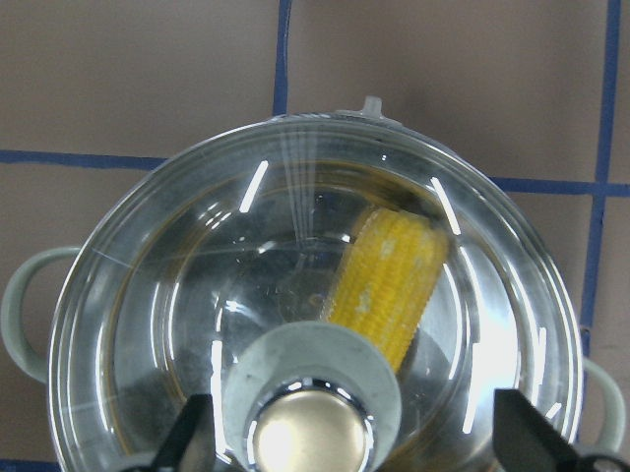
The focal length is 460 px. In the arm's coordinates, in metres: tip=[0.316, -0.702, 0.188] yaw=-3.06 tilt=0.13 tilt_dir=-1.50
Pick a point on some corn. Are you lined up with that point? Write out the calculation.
Corn: at (390, 269)
Going straight down, the gripper lands at: (350, 400)
Offset right in the picture ≈ 0.027 m
Offset up in the picture ≈ 0.041 m
Picture right, in the arm's axes = (cos(yaw), sin(yaw)) = (cos(-3.06), sin(-3.06)) = (-0.997, -0.082)
Picture up, in the arm's axes = (-sin(yaw), cos(yaw)) = (0.082, -0.997)
Move = offset right × picture right + offset up × picture up = 0.027 × (-0.997, -0.082) + 0.041 × (0.082, -0.997) = (-0.024, -0.043) m
Target = tip + move = (0.316, -0.702) + (-0.024, -0.043) = (0.292, -0.745) m
Distance to move = √((-0.024)² + (-0.043)²) = 0.049 m
Lined up (within 0.02 m)? 0.049 ≥ 0.02, so no
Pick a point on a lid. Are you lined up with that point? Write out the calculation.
Lid: at (189, 285)
Going straight down, the gripper lands at: (350, 400)
Offset right in the picture ≈ -0.087 m
Offset up in the picture ≈ 0.032 m
Picture right, in the arm's axes = (cos(yaw), sin(yaw)) = (cos(-3.06), sin(-3.06)) = (-0.997, -0.082)
Picture up, in the arm's axes = (-sin(yaw), cos(yaw)) = (0.082, -0.997)
Move = offset right × picture right + offset up × picture up = -0.087 × (-0.997, -0.082) + 0.032 × (0.082, -0.997) = (0.089, -0.025) m
Target = tip + move = (0.316, -0.702) + (0.089, -0.025) = (0.405, -0.727) m
Distance to move = √(0.089² + (-0.025)²) = 0.092 m
Lined up (within 0.02 m)? 0.092 ≥ 0.02, so no
